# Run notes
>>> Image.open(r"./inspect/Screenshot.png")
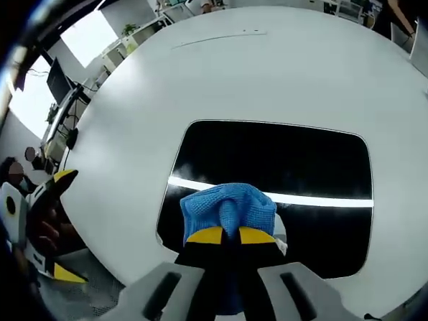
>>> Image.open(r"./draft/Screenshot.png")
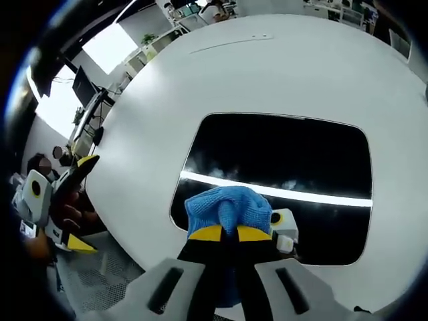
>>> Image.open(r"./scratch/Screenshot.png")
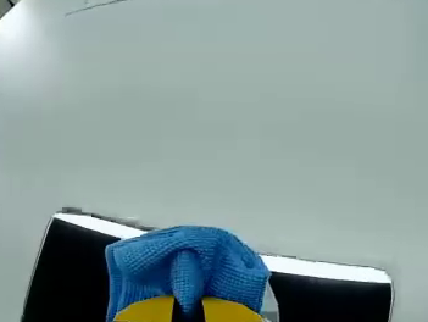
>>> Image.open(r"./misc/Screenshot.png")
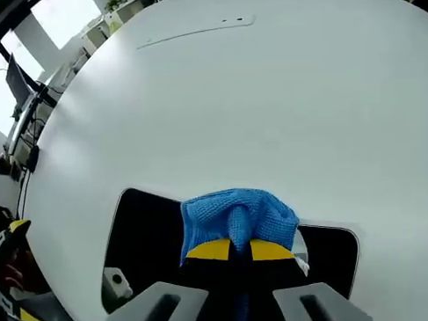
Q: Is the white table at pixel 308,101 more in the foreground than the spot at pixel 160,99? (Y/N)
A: Y
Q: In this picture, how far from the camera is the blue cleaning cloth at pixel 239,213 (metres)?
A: Approximately 0.106 metres
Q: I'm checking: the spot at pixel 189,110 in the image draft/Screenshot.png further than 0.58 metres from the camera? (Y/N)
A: N
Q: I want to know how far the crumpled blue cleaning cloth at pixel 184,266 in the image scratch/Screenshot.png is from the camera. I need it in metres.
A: Approximately 0.102 metres
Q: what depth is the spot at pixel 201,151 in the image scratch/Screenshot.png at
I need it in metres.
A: Approximately 0.174 metres
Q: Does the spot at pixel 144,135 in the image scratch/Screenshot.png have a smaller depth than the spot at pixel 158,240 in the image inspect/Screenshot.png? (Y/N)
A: N
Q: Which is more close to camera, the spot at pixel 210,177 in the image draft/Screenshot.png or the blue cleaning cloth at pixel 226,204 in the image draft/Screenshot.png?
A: The blue cleaning cloth at pixel 226,204 in the image draft/Screenshot.png
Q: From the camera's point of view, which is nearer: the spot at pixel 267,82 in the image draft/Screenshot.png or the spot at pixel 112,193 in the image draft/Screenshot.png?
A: The spot at pixel 267,82 in the image draft/Screenshot.png
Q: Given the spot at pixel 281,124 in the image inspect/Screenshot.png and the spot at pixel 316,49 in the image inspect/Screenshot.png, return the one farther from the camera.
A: The spot at pixel 316,49 in the image inspect/Screenshot.png
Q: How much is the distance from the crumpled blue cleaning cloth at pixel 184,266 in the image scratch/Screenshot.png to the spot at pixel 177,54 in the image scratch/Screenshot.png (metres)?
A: Approximately 0.196 metres
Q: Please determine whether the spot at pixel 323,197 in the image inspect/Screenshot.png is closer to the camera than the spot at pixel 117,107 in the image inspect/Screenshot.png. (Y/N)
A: Y
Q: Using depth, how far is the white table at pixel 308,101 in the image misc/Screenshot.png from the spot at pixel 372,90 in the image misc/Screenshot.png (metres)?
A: Approximately 0.091 metres
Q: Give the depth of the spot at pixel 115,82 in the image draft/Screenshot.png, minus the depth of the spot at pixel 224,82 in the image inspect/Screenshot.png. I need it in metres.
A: 2.640 metres
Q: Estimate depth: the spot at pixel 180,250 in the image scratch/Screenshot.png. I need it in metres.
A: Approximately 0.105 metres
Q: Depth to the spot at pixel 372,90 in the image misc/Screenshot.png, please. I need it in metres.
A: Approximately 0.144 metres
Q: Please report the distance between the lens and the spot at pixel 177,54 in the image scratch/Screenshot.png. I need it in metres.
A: Approximately 0.229 metres
